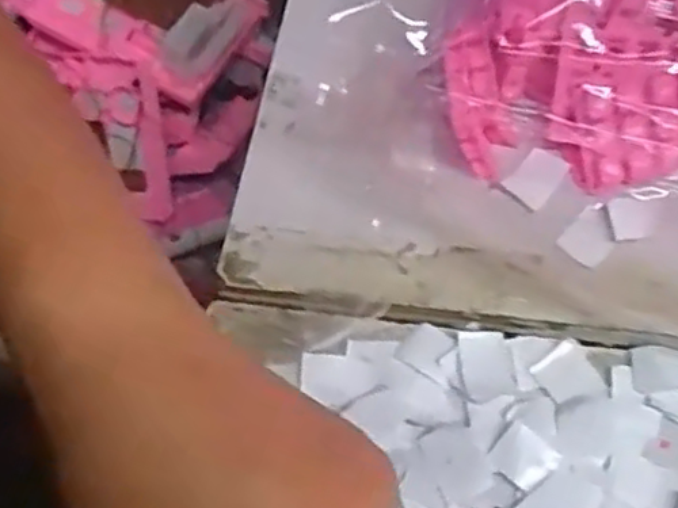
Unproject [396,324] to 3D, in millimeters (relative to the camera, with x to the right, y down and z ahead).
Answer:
(26, 30, 363)

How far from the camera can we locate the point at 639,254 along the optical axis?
0.355 meters

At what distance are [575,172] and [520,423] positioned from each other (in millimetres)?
117

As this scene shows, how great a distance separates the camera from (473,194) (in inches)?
14.72

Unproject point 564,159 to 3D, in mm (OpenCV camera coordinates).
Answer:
(102, -42, 376)

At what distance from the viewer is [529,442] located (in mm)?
327

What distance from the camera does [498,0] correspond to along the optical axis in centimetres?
35.6

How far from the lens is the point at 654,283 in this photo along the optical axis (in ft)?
1.118

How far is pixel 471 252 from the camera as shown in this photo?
14.28 inches

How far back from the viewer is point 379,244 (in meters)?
0.367

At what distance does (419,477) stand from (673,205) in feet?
0.533

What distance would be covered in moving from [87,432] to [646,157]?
253 mm

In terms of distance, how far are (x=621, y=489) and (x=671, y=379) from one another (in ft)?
0.171

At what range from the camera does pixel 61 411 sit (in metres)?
0.219

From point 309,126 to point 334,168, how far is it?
0.095ft

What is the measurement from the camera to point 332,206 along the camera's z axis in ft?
1.233

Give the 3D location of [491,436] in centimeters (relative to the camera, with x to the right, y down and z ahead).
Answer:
(6.1, 7.3, 33.2)
